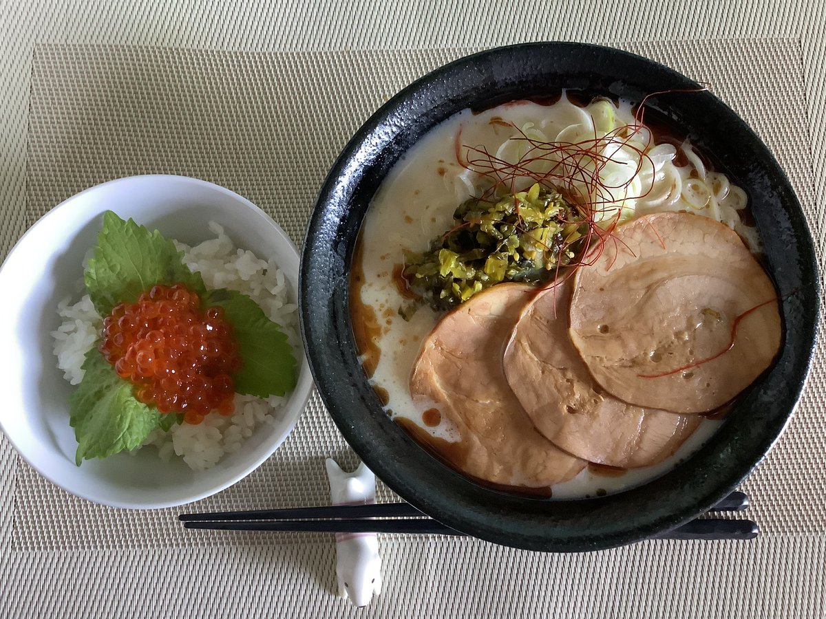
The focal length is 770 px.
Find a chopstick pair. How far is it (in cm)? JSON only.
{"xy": [429, 525], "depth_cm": 30.4}
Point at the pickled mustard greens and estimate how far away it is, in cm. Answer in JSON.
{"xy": [495, 246], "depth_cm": 28.0}
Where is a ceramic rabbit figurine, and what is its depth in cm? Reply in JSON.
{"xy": [355, 544], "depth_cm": 31.8}
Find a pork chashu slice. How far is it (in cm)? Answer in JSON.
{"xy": [674, 313], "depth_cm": 28.8}
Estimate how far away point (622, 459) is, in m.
0.285
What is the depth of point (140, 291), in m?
0.294
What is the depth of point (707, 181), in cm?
29.8
